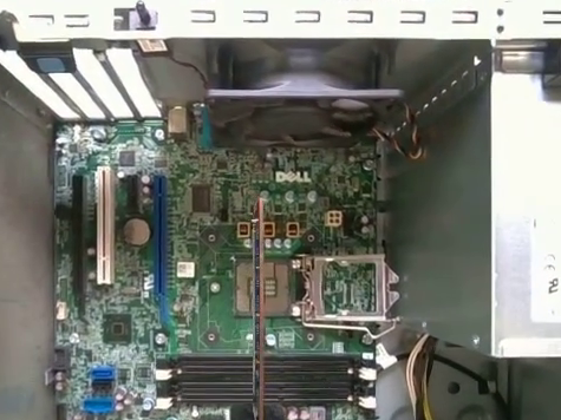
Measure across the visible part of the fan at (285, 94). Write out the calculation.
Actual size ≈ 8.8 cm
Opposite edges: (207, 93), (400, 96)
Size in pixels = sqrt((400 - 207)^2 + (96 - 93)^2) = 193 px
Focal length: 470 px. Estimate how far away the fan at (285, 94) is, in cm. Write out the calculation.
Distance from the camera = focal length * actual size / size in pixels = 470 * 8.8 / 193 = 21.4 cm
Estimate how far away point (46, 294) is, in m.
0.345
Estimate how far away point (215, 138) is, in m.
0.280
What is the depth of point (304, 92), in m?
0.209
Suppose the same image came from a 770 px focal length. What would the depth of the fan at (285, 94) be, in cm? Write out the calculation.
Distance from the camera = focal length * actual size / size in pixels = 770 * 8.8 / 193 = 35.1 cm
